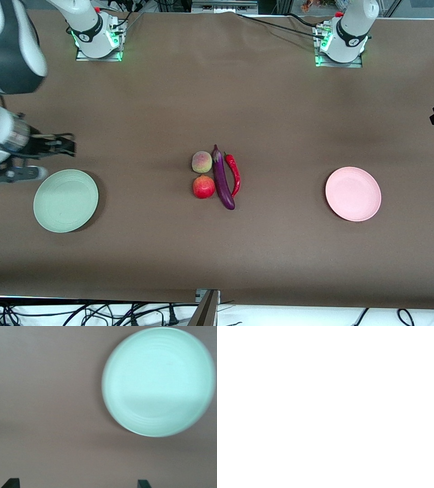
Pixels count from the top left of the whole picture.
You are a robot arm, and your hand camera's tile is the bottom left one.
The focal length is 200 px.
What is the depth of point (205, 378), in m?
0.413
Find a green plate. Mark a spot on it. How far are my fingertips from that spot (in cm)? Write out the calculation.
Where the fingertips would meet: pixel (80, 484), depth ≈ 16.4 cm
Green plate: pixel (159, 381), depth ≈ 42.7 cm
Ahead = object depth - fingertip depth = 42.7 - 16.4 = 26.3 cm
Right of the fingertips ≈ 15.2 cm
Down from the fingertips ≈ -12.4 cm
Straight-line distance = √(ahead² + right² + down²) = √(26.3² + 15.2² + (-12.4)²) = 32.8 cm
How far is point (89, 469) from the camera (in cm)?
48.4
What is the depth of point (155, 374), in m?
0.424
